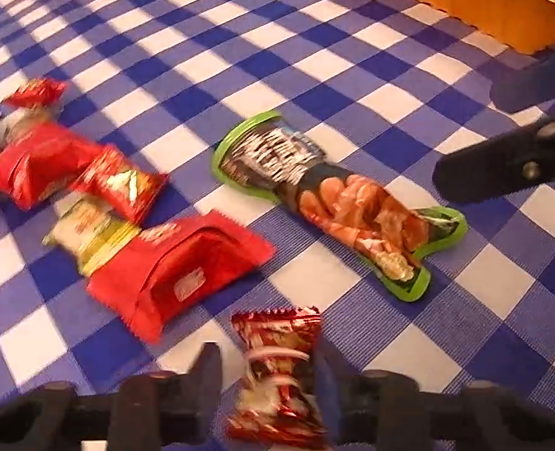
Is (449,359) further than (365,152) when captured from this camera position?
No

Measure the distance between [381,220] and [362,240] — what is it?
11 mm

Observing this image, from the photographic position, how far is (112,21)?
35.5 centimetres

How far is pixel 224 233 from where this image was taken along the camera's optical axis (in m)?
0.189

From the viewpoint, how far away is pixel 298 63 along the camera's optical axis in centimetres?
29.3

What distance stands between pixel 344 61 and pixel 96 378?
23.5 centimetres

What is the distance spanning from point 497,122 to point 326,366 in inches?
7.80

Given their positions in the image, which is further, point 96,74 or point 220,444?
point 96,74

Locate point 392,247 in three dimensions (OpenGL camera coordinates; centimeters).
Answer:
(4.5, -0.8, -18.4)

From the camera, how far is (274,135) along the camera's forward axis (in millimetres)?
223

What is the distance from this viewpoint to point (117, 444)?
0.069 metres

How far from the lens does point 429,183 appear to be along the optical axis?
0.732ft

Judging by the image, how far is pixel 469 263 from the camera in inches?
7.63

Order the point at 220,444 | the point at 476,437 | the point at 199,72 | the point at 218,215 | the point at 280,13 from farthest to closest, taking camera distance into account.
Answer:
the point at 280,13, the point at 199,72, the point at 218,215, the point at 220,444, the point at 476,437

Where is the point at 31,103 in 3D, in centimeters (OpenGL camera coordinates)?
(-15.0, 7.6, -25.6)

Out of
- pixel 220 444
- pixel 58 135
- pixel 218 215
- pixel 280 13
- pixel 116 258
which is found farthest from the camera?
pixel 280 13

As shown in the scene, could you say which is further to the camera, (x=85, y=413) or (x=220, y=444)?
(x=220, y=444)

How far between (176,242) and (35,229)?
0.098 m

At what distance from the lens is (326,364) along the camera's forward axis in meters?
0.118

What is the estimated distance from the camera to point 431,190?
0.220 meters

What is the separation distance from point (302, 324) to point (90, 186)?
0.409 feet

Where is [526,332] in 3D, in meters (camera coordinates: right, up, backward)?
(0.102, -0.043, -0.171)

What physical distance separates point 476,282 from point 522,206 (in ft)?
0.179
